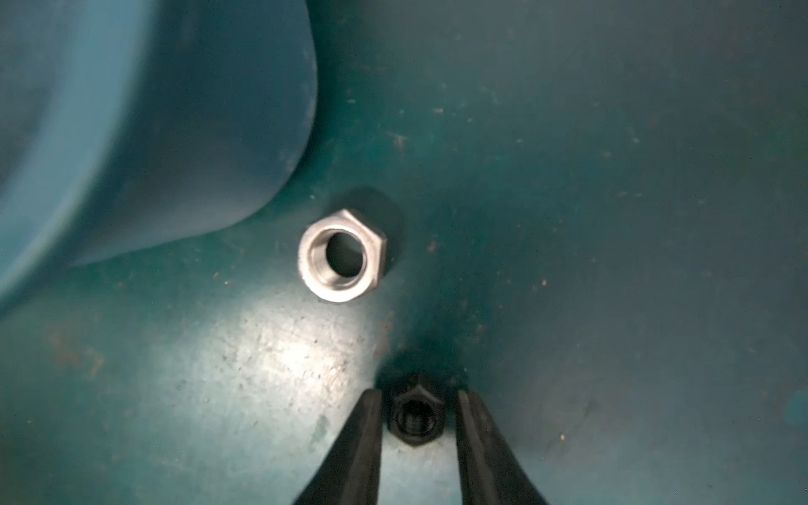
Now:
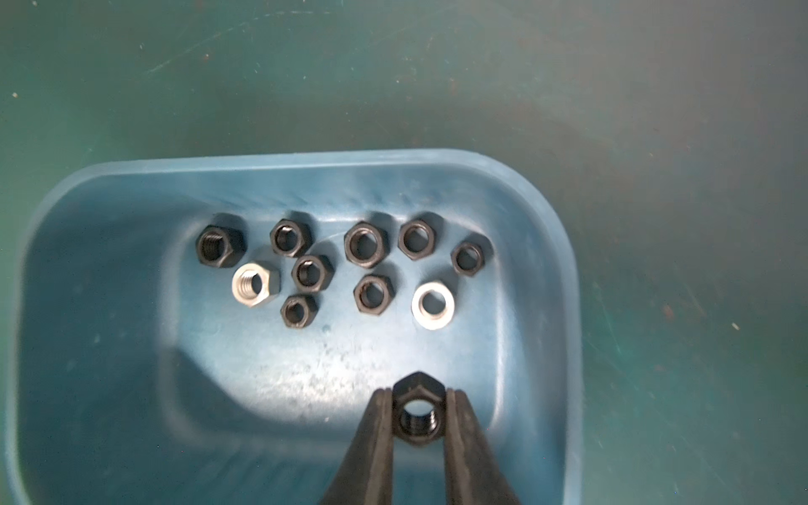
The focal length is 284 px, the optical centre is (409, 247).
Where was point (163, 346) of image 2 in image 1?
out of view
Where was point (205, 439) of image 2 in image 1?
out of view
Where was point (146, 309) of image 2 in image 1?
out of view
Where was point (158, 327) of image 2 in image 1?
out of view
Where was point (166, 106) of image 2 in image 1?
out of view
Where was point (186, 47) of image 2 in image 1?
out of view
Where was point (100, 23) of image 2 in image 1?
out of view
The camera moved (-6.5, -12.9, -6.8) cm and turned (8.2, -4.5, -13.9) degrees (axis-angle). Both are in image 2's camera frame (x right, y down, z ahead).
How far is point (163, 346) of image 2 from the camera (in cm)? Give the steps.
Match in image 1: out of view, so can't triangulate
Depth ≈ 18.5 cm
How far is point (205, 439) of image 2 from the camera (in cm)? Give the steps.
Match in image 1: out of view, so can't triangulate
Depth ≈ 18.1 cm
